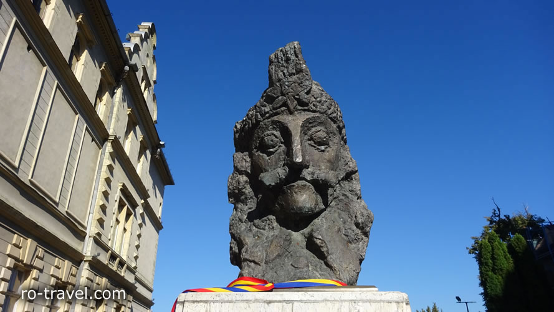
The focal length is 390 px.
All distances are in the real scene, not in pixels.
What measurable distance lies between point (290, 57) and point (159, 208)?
21346mm

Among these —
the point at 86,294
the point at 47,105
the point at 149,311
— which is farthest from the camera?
the point at 149,311

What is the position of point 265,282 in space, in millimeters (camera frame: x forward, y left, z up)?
(4410, 127, -1433)

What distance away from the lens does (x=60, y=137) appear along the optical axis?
1050 centimetres

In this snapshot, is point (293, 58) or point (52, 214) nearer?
point (293, 58)

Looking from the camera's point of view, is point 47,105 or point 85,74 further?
point 85,74

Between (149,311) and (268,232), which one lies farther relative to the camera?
(149,311)

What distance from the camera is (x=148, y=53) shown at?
21.4 metres

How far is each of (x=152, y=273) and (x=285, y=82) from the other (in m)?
20.1

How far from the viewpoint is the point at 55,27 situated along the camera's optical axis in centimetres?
1014

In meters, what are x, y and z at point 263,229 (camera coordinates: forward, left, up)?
(5.83, 0.20, -1.09)

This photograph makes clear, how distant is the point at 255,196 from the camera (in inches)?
244

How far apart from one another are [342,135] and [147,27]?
1775 centimetres

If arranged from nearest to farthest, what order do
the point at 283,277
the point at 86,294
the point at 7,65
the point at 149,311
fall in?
1. the point at 283,277
2. the point at 7,65
3. the point at 86,294
4. the point at 149,311

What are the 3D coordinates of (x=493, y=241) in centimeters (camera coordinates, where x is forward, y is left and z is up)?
(1761, -975, -386)

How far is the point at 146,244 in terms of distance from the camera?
69.4ft

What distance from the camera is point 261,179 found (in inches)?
224

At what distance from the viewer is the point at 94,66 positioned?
1290cm

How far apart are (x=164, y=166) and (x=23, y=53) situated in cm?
1629

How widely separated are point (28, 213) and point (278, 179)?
654 centimetres

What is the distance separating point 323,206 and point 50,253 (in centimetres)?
779

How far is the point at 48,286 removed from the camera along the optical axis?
9.77m

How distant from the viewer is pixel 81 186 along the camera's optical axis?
12211 mm
